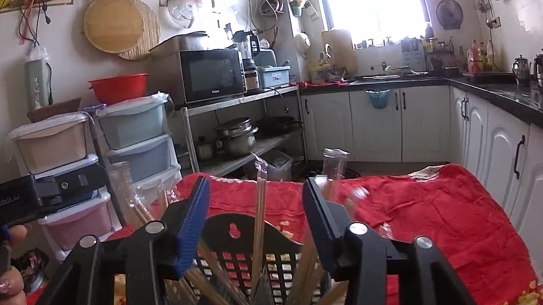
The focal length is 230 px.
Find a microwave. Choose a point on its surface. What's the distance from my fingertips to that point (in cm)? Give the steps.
Where the fingertips would meet: at (257, 190), depth ≈ 12.9 cm
Microwave: at (193, 77), depth ≈ 108.9 cm
Ahead = object depth - fingertip depth = 108.9 - 12.9 = 96.0 cm
Right of the fingertips ≈ -30.3 cm
Down from the fingertips ≈ -27.3 cm
Total distance = √(ahead² + right² + down²) = √(96.0² + (-30.3)² + (-27.3)²) = 104.3 cm
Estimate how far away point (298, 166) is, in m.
1.852
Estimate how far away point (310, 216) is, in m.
0.099
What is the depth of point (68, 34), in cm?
83.8
